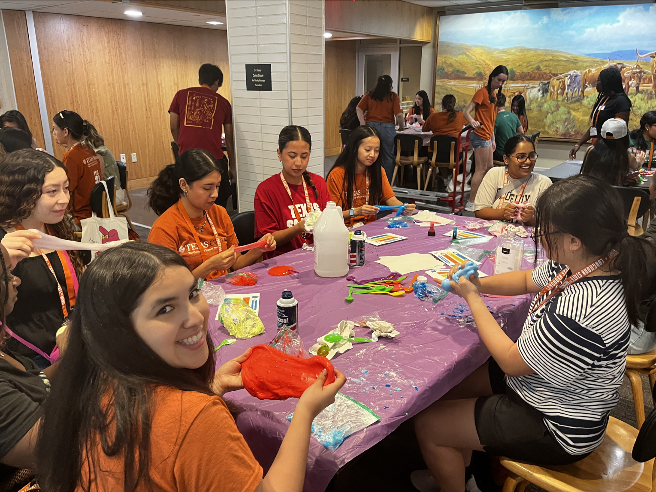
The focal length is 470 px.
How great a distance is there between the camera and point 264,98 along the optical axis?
15.0 feet

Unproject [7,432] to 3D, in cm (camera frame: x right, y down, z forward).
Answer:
(-69, 40, 101)

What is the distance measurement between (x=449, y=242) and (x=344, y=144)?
4.88m

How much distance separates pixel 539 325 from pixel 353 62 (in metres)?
10.7

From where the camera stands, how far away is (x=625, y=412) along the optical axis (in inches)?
98.3

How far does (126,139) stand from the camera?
291 inches

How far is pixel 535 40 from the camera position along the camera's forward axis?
27.3 feet

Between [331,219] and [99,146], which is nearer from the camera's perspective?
[331,219]

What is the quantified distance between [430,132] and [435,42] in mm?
3070

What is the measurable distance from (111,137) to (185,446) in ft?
24.0

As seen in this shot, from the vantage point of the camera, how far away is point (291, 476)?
3.08 ft

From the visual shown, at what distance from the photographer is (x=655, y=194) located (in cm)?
261

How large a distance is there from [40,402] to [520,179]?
288 centimetres

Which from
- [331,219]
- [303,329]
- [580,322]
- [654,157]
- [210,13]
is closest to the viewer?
[580,322]

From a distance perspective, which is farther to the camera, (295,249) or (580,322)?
(295,249)

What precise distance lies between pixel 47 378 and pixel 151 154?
23.3 ft

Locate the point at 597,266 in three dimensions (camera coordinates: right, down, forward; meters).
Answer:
(0.78, 0.06, 1.36)

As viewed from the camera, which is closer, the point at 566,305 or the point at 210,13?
the point at 566,305

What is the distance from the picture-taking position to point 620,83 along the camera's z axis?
15.3ft

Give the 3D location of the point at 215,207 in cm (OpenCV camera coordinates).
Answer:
(-59, -20, 245)

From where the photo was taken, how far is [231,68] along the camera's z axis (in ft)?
15.4

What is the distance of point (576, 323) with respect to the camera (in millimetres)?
1278

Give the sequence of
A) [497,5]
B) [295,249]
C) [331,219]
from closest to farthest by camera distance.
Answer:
[331,219]
[295,249]
[497,5]
